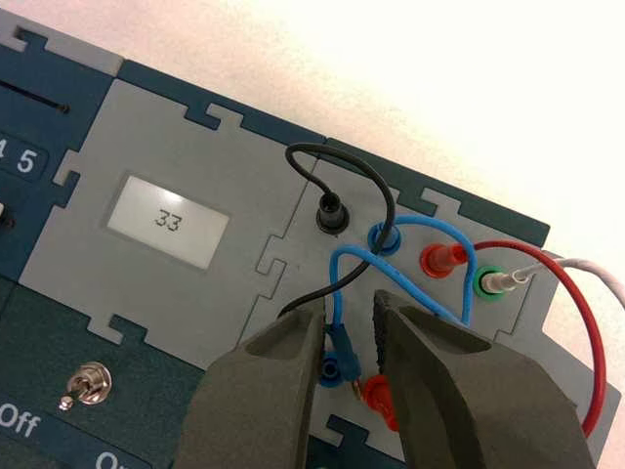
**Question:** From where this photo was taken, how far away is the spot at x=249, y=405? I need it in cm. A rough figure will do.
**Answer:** approx. 7 cm

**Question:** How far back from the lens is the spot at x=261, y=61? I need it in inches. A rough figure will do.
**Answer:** approx. 11 in

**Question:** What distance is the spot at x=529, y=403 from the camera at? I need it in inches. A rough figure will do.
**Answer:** approx. 3 in

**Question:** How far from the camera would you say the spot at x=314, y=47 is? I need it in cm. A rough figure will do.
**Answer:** approx. 28 cm

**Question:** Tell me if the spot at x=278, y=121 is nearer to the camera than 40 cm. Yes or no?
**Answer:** yes

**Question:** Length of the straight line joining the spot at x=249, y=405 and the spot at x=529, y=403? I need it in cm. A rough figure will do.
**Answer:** approx. 5 cm

